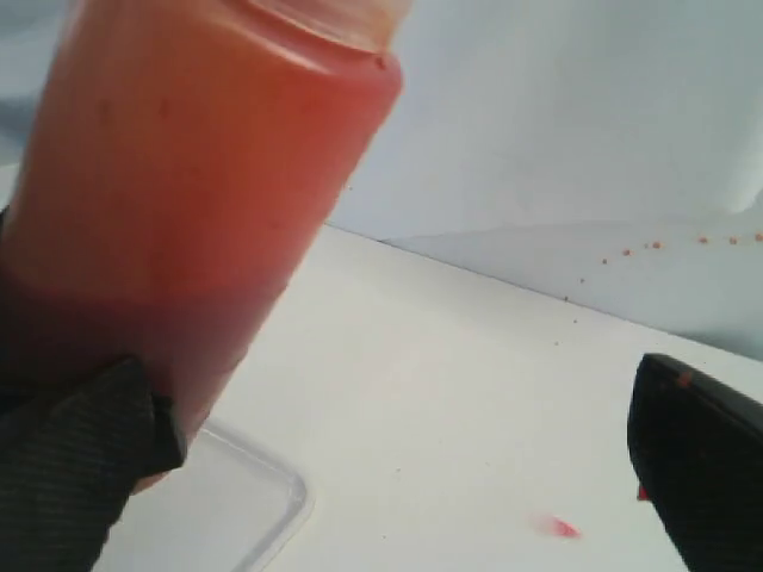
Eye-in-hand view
**Question:** Does the end effector need a leftward or rightward shift to align with the small red dash located at <559, 527>? Tell me briefly.
**Answer:** Looks like right.

**Question:** Does the end effector need a leftward or rightward shift to align with the bottle located at <203, 190>? Tell me briefly.
**Answer:** Looks like left.

**Question:** How far does the TCP still need to travel forward to reach the level of the small red dash located at <559, 527>? Give it in m. Tell me briefly.
**Answer:** 0.213m from the fingertips.

**Question:** tcp to the bottle located at <203, 190> along the approach axis, how far
Give it in m. Tell me briefly.
**Answer:** About 0.009m.

